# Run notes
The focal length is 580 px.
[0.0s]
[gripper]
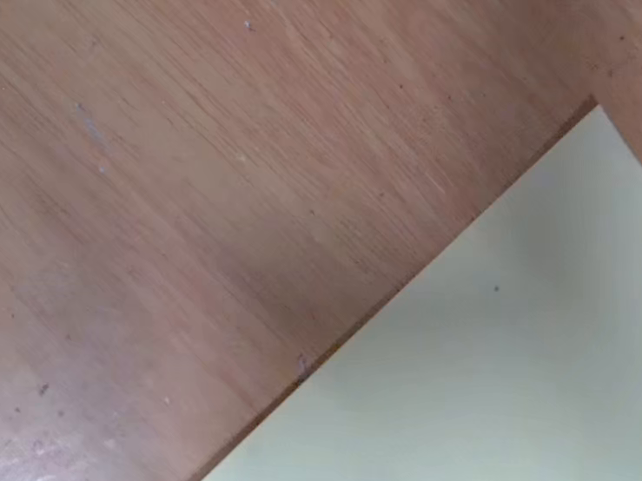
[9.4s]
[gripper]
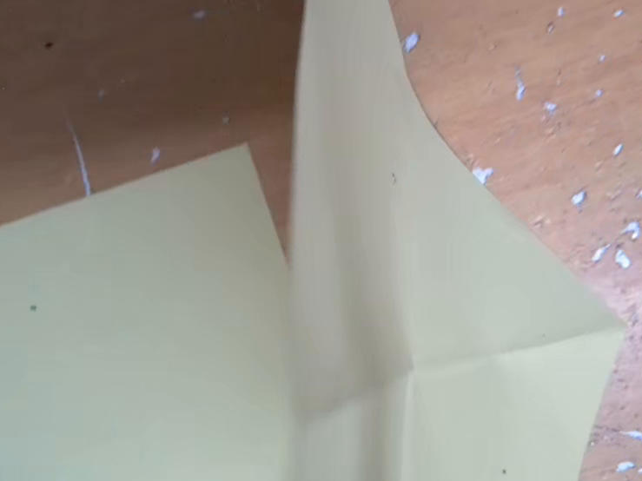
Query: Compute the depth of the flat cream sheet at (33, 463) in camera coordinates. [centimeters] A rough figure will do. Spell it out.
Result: Twenty-four centimetres
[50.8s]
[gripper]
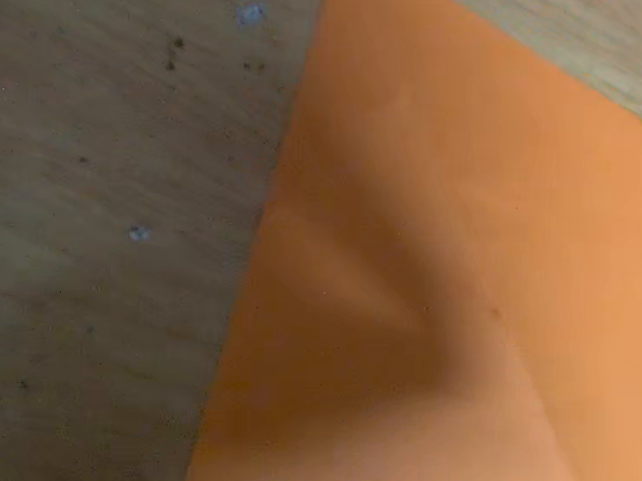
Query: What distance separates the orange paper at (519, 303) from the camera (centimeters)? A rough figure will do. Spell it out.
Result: Thirteen centimetres
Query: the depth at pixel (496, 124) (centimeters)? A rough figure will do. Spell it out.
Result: Thirteen centimetres
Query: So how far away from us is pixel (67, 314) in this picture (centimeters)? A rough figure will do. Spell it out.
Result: Ten centimetres
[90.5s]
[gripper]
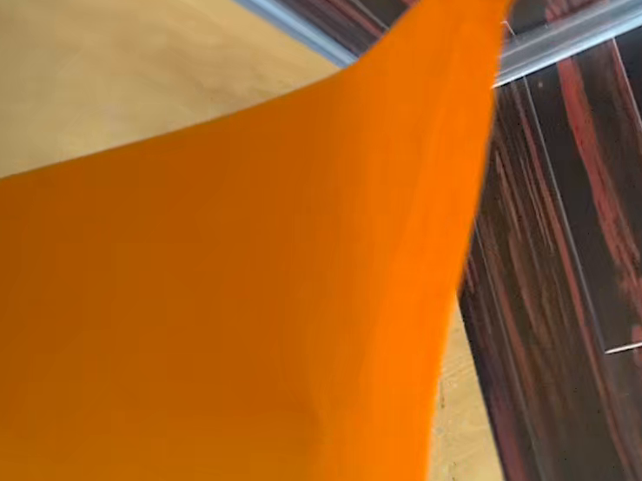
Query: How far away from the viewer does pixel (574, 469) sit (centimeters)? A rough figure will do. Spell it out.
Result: Sixty-seven centimetres
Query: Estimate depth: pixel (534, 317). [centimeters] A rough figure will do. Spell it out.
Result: Seventy centimetres
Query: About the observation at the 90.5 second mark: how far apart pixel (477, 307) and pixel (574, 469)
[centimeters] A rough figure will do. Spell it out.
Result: Twenty-one centimetres
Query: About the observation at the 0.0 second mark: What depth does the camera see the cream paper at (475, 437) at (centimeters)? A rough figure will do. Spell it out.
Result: Fifteen centimetres
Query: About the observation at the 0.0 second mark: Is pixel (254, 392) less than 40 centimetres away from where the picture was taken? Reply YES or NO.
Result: YES
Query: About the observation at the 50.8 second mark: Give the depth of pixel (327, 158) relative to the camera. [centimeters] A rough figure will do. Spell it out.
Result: Twelve centimetres
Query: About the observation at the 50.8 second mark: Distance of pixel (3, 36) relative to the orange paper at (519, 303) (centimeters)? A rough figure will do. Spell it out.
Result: Eleven centimetres
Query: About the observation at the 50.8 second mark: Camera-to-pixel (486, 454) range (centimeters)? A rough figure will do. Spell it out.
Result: Thirteen centimetres
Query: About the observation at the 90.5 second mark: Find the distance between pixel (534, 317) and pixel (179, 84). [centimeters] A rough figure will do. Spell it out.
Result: Fifty-one centimetres
